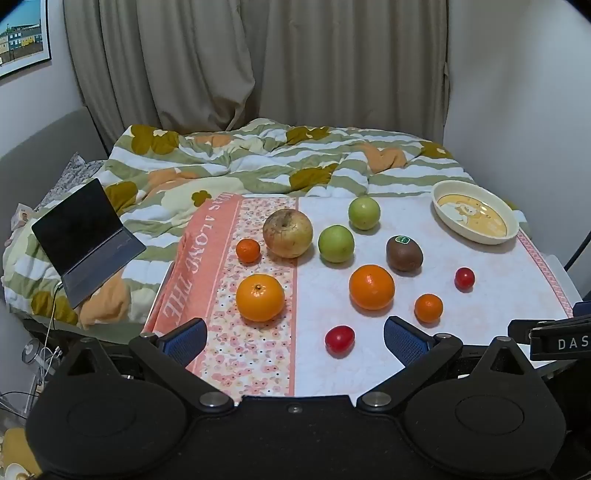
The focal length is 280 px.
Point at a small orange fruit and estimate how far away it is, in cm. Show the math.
Pixel: (370, 282)
Edges: (371, 264), (371, 309)
Size in pixels = 309 - 264 = 45 px
Real size ~ 5.6 cm
Distance from the camera = focal length * real size / size in pixels = 280 * 5.6 / 45 = 34.8 cm
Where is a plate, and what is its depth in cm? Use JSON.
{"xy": [468, 209], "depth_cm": 49.4}
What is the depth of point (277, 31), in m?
1.063
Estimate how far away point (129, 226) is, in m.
0.816
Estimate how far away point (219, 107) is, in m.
1.307
